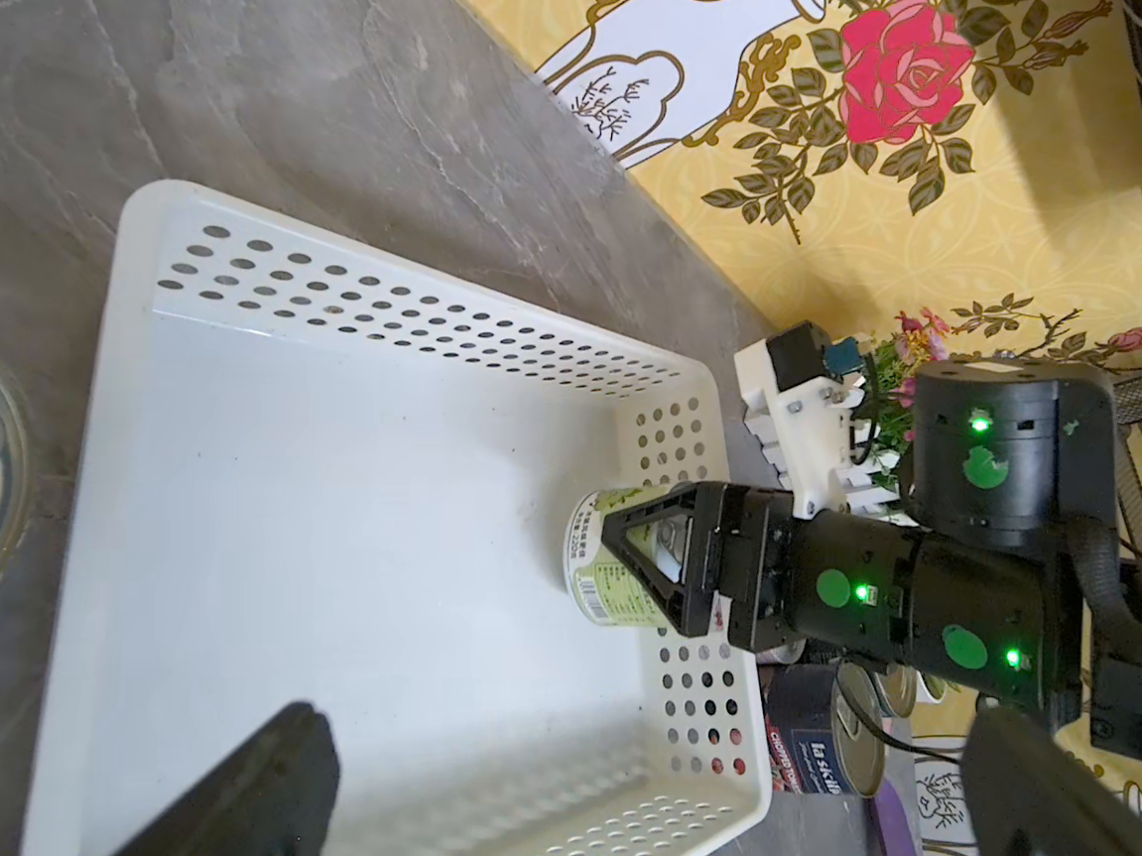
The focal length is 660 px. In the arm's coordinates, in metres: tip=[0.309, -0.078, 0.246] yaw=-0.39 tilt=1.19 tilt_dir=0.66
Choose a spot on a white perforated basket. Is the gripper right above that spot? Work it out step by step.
White perforated basket: pixel (351, 439)
Spot straight below the gripper: (104, 734)
Gap right in the image ≈ 0.066 m
Gap up in the image ≈ 0.121 m
Image right, in the arm's axes = (cos(yaw), sin(yaw)) = (cos(-0.39), sin(-0.39)) = (0.925, -0.380)
Image up, in the arm's axes = (-sin(yaw), cos(yaw)) = (0.380, 0.925)
Move = gap right × image right + gap up × image up = 0.066 × (0.925, -0.380) + 0.121 × (0.380, 0.925) = (0.107, 0.087) m
Target = tip + move = (0.309, -0.078) + (0.107, 0.087) = (0.416, 0.009) m
Length of the move = √(0.107² + 0.087²) = 0.138 m
Lined up (within 0.02 m)? 0.138 ≥ 0.02, so no
